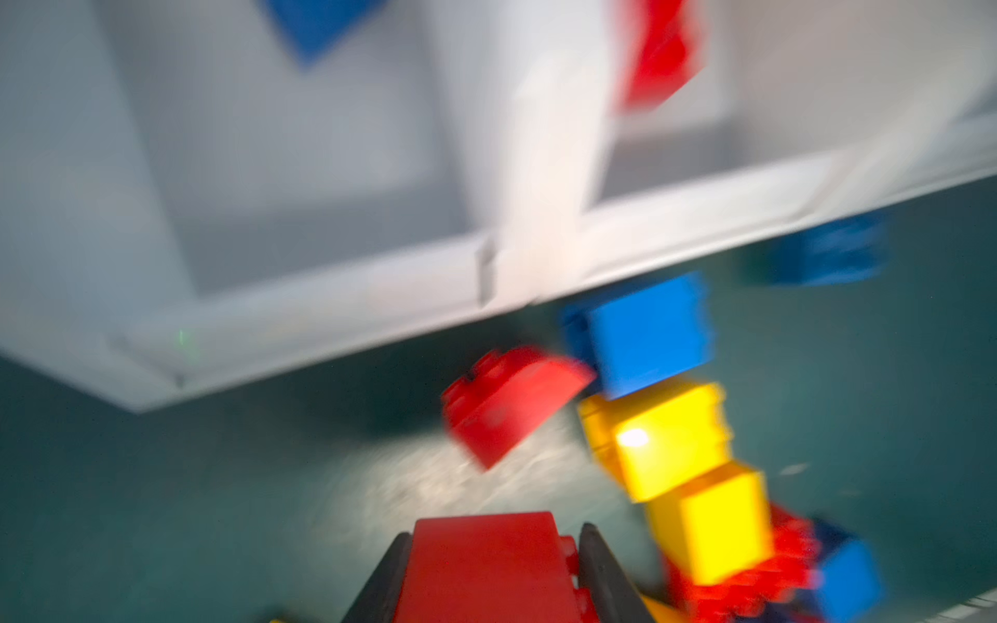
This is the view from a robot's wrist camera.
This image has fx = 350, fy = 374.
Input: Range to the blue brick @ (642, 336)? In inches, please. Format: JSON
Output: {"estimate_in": 5.0}
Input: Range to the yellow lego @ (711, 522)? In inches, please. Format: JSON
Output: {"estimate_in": 5.6}
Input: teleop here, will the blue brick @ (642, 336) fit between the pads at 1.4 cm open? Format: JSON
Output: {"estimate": false}
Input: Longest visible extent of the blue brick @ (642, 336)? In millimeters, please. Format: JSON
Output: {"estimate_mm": 50}
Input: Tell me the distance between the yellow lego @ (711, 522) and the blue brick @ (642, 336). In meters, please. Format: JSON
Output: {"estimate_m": 0.082}
